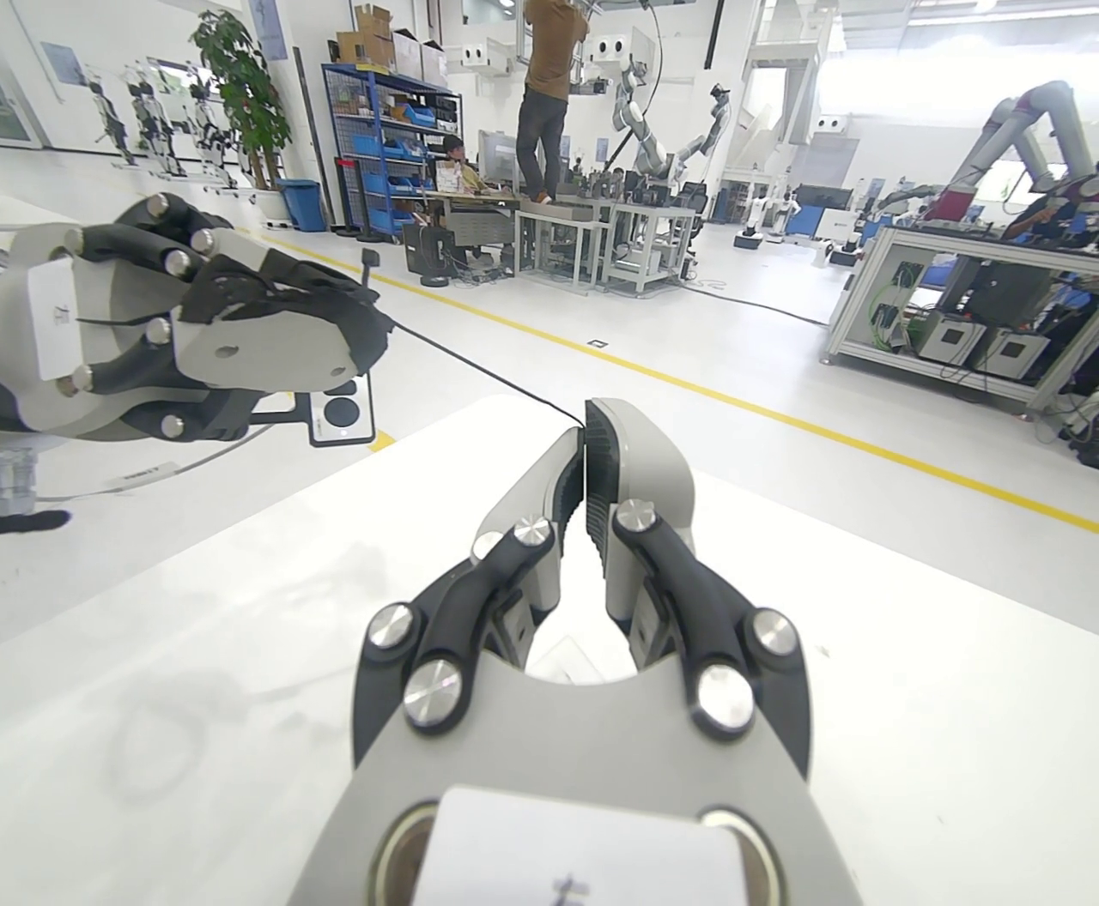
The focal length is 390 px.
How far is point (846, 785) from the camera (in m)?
0.26
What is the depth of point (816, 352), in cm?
313.8
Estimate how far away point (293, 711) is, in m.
0.26
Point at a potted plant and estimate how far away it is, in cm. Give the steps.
Position in the image: (253, 108)
Endpoints: (224, 107), (273, 86)
Span in pixels = √((273 - 224)² + (107 - 86)²) = 53 px
True span ≈ 54.8 cm
Distance from the camera = focal length × true span / span in pixels = 390 × 54.8 / 53 = 403.2 cm
